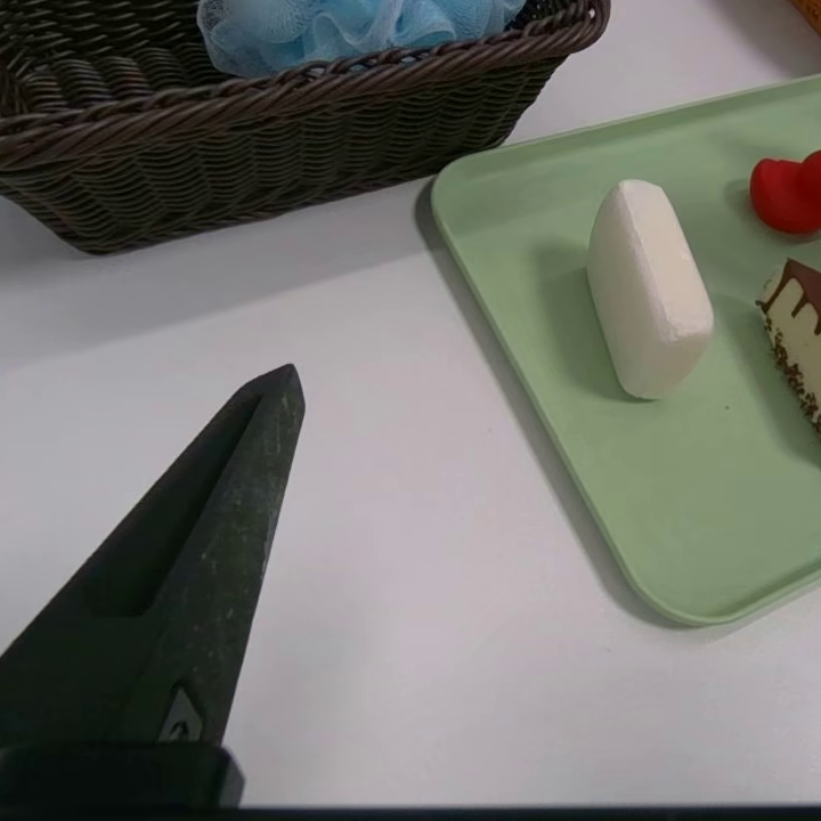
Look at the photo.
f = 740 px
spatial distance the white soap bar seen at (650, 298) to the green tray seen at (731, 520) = 10.3cm
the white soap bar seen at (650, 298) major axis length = 9.1cm
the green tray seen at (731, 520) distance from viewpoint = 31.9cm
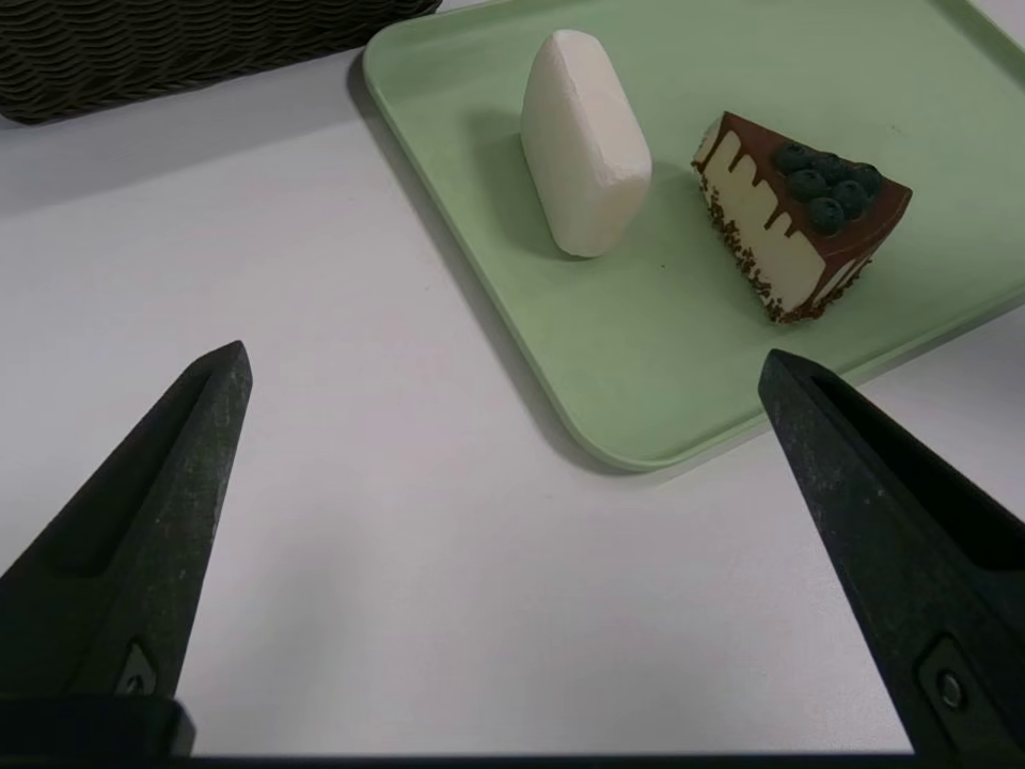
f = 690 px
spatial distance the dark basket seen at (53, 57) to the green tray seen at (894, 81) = 44.5cm
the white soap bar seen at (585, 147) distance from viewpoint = 27.6cm
